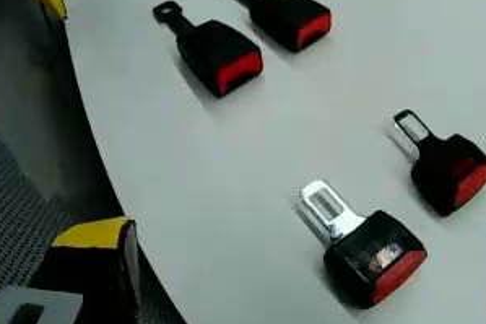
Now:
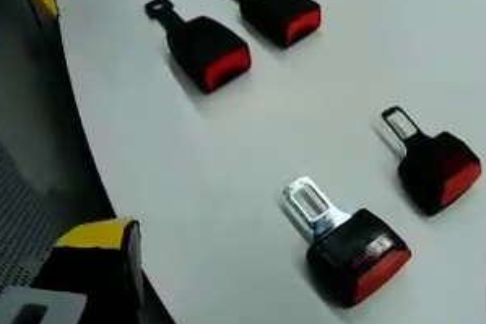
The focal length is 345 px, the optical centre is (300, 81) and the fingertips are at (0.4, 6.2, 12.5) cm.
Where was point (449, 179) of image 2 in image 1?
[462, 181]
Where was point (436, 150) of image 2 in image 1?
[448, 152]
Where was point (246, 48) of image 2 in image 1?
[257, 51]
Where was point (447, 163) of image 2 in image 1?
[459, 165]
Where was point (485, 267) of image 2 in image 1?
out of view
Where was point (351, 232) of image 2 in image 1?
[368, 233]
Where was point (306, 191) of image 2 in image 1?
[321, 194]
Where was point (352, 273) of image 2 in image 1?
[370, 275]
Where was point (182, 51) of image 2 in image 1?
[193, 54]
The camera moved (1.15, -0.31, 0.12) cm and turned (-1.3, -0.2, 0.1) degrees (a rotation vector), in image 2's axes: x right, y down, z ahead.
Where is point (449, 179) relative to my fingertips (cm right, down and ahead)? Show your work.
Match in image 1: (462, 181)
Lens distortion: too large to triangulate
Depth ≈ 21.6 cm
Right of the camera ≈ 10.3 cm
Down from the camera ≈ 6.8 cm
From the fingertips = (right, down, depth) - fingertips = (10.3, 6.8, 21.6) - (0.4, 6.2, 12.5) = (9.9, 0.6, 9.1) cm
Is that point where the fingertips would close? no
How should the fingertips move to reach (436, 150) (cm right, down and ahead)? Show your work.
Match in image 1: (448, 152)
Lens distortion: too large to triangulate
Depth ≈ 23.3 cm
Right of the camera ≈ 9.8 cm
Down from the camera ≈ 5.0 cm
From the fingertips = (right, down, depth) - fingertips = (9.8, 5.0, 23.3) - (0.4, 6.2, 12.5) = (9.4, -1.2, 10.8) cm
Is that point where the fingertips would close? no
